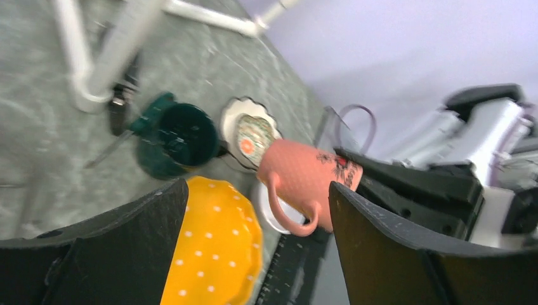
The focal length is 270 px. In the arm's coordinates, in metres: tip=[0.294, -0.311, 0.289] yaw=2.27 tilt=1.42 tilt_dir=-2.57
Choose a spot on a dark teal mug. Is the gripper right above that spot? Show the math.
Dark teal mug: pixel (181, 136)
Spot straight below the gripper: (119, 246)
Offset right in the image ≈ 0.040 m
Offset up in the image ≈ 0.158 m
Image right, in the arm's axes = (cos(yaw), sin(yaw)) = (cos(2.27), sin(2.27)) = (-0.644, 0.765)
Image up, in the arm's axes = (-sin(yaw), cos(yaw)) = (-0.765, -0.644)
Move = offset right × image right + offset up × image up = 0.040 × (-0.644, 0.765) + 0.158 × (-0.765, -0.644) = (-0.147, -0.071) m
Goal = tip + move = (0.294, -0.311) + (-0.147, -0.071) = (0.147, -0.382) m
Length of the move = √((-0.147)² + (-0.071)²) = 0.163 m
Lined up (within 0.02 m)? 0.163 ≥ 0.02, so no
